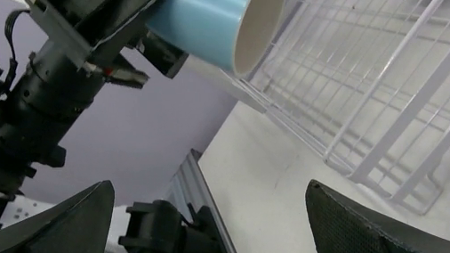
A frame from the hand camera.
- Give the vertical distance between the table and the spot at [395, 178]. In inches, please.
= 0
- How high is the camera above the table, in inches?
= 13
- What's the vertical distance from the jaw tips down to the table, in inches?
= 10
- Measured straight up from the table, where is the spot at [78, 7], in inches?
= 13
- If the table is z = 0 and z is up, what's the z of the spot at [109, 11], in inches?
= 12
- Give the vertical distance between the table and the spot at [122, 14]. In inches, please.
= 12
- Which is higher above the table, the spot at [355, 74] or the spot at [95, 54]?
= spot at [95, 54]
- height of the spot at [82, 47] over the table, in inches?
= 13
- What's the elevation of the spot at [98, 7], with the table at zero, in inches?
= 13
